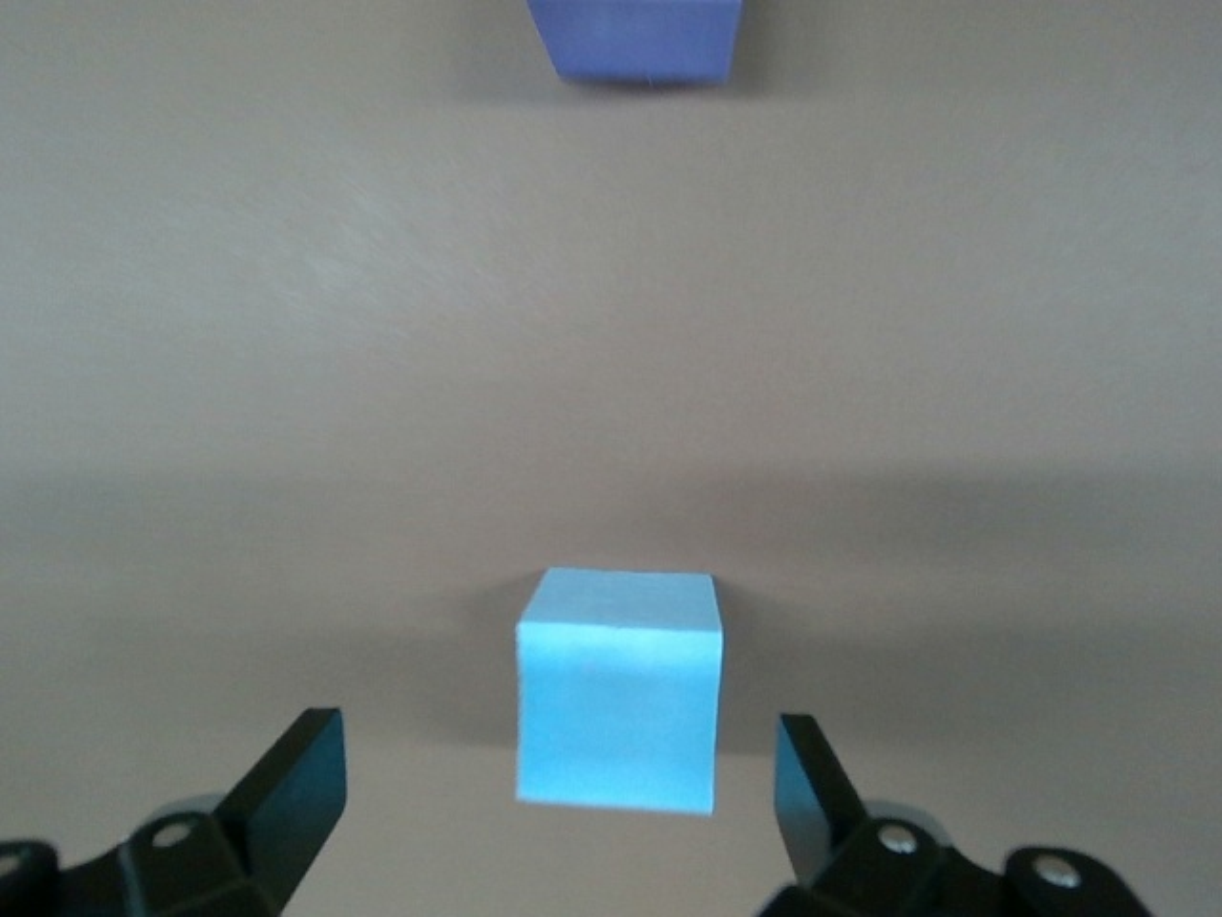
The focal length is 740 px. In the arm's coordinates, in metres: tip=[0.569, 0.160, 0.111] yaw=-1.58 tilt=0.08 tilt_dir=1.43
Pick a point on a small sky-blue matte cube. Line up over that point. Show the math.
Small sky-blue matte cube: at (621, 690)
Going straight down, the gripper lands at: (590, 649)
Error right in the picture ~ 0.009 m
Error up in the picture ~ -0.013 m
Picture right, in the arm's axes = (cos(yaw), sin(yaw)) = (cos(-1.58), sin(-1.58)) = (-0.009, -1.000)
Picture up, in the arm's axes = (-sin(yaw), cos(yaw)) = (1.000, -0.009)
Move = error right * picture right + error up * picture up = 0.009 * (-0.009, -1.000) + (-0.013) * (1.000, -0.009) = (-0.013, -0.009) m
New position = tip + move = (0.569, 0.160) + (-0.013, -0.009) = (0.556, 0.151) m
Distance to move = sqrt((-0.013)**2 + (-0.009)**2) = 0.016 m
Lined up already (within 0.02 m)? 0.016 < 0.02, so yes
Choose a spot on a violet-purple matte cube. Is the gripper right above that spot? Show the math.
Violet-purple matte cube: at (640, 39)
Going straight down, the gripper lands at: (590, 649)
Error right in the picture ~ 0.014 m
Error up in the picture ~ 0.176 m
Picture right, in the arm's axes = (cos(yaw), sin(yaw)) = (cos(-1.58), sin(-1.58)) = (-0.009, -1.000)
Picture up, in the arm's axes = (-sin(yaw), cos(yaw)) = (1.000, -0.009)
Move = error right * picture right + error up * picture up = 0.014 * (-0.009, -1.000) + 0.176 * (1.000, -0.009) = (0.176, -0.016) m
New position = tip + move = (0.569, 0.160) + (0.176, -0.016) = (0.745, 0.144) m
Distance to move = sqrt(0.176**2 + (-0.016)**2) = 0.177 m
Lined up (within 0.02 m)? 0.177 >= 0.02, so no
